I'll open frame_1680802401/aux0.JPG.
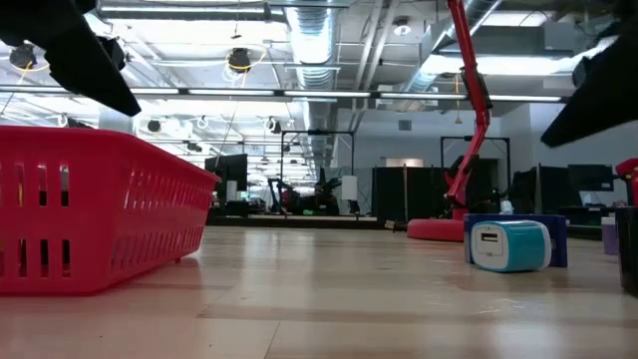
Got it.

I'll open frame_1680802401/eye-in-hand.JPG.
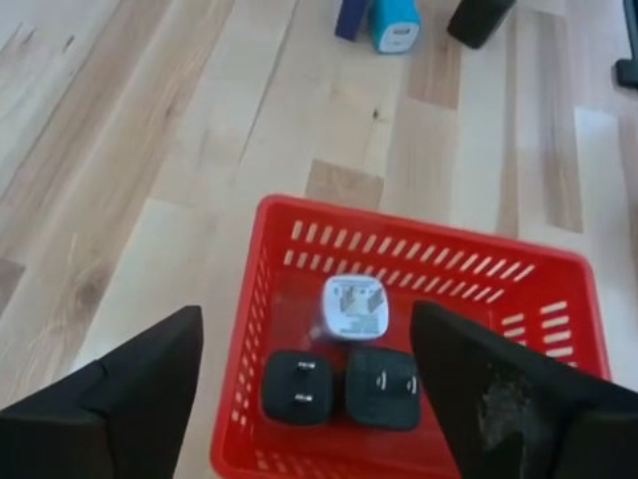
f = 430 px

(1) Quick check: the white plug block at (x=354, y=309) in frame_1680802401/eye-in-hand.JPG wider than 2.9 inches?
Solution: Nope.
